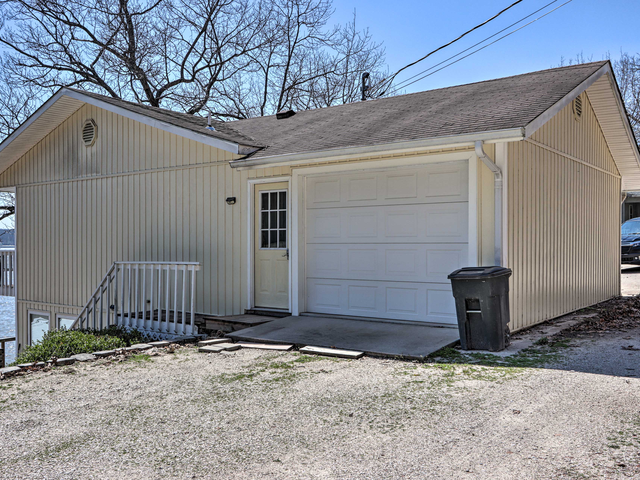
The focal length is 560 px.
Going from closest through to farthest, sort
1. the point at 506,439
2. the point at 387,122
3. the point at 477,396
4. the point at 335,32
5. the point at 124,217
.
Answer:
the point at 506,439, the point at 477,396, the point at 387,122, the point at 124,217, the point at 335,32

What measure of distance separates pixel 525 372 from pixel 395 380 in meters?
1.30

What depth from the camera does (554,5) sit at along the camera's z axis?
13.2 meters

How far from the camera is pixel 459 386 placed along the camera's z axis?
16.2 feet

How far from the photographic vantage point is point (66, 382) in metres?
5.51

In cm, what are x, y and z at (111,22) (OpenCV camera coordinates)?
(-784, -820, 2105)

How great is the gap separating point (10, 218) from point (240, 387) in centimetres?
1946

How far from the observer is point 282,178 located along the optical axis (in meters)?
8.95

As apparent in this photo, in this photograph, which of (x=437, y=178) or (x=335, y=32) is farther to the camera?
(x=335, y=32)

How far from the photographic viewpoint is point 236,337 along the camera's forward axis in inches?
295

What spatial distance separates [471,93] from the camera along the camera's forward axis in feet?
30.9

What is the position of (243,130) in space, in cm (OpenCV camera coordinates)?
(-154, -221, 1139)

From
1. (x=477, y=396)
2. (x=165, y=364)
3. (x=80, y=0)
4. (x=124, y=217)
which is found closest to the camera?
(x=477, y=396)

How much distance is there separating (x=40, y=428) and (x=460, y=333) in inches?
173

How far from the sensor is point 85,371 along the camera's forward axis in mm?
5960

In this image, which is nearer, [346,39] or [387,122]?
[387,122]

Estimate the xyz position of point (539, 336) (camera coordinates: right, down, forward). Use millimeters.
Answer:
(2896, 1267, 7483)

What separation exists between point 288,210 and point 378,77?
17.9 metres

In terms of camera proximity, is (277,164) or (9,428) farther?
(277,164)

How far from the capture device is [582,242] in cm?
1024

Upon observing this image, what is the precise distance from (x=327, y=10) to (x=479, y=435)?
22896 millimetres

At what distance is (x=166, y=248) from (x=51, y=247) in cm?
382

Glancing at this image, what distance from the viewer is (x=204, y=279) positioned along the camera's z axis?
393 inches
